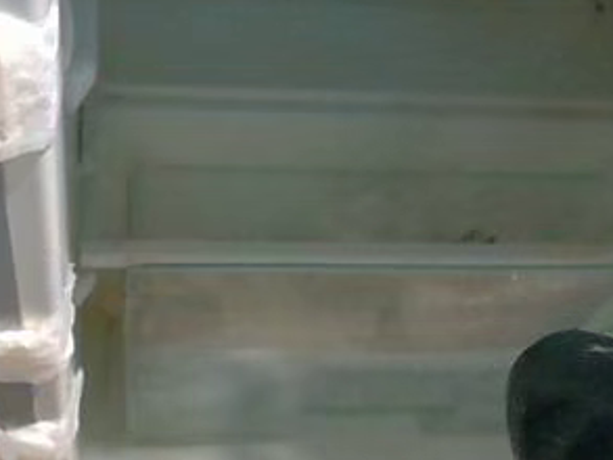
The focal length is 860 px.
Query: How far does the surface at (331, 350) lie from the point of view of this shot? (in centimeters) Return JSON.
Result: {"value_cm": 50.4}
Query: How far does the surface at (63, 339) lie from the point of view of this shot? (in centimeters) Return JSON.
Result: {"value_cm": 28.9}
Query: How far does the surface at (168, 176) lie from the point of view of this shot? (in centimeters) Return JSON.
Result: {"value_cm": 50.0}
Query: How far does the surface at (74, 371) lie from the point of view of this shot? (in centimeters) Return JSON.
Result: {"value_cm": 31.9}
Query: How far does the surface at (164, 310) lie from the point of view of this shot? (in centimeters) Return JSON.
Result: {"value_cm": 43.8}
